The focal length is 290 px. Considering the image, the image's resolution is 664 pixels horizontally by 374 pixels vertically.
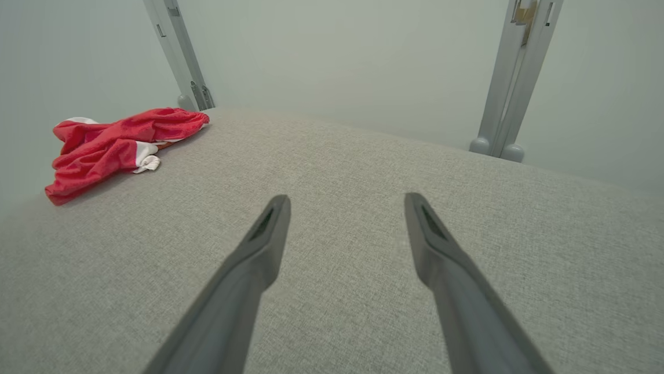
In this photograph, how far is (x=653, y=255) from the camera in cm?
21.6

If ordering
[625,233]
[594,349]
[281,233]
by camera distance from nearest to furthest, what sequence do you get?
[281,233], [594,349], [625,233]

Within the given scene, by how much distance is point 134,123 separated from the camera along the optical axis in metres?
0.381

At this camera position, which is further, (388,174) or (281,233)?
(388,174)

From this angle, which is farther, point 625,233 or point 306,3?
point 306,3

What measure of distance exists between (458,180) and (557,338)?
0.547 feet

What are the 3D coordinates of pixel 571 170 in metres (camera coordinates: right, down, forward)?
(0.478, -0.032, 0.555)

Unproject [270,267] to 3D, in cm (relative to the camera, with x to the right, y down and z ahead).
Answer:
(-1.8, 2.3, 8.4)

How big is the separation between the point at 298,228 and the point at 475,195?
0.180 meters

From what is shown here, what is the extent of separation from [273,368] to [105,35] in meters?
0.967

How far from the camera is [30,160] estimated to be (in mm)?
688

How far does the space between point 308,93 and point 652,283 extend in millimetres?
782

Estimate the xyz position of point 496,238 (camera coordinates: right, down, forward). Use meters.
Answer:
(0.139, 0.044, 0.241)

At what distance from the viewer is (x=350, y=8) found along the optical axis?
622 millimetres

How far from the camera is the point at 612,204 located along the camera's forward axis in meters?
0.270

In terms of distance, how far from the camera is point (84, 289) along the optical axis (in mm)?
248

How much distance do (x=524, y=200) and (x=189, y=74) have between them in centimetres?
110.5

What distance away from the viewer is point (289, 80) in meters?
0.842

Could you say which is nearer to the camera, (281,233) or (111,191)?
(281,233)

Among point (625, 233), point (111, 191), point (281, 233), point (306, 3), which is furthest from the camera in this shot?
point (306, 3)

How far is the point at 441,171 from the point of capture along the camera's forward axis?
0.325m

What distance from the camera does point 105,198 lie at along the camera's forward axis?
1.137ft

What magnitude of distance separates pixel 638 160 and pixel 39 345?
2.750 ft
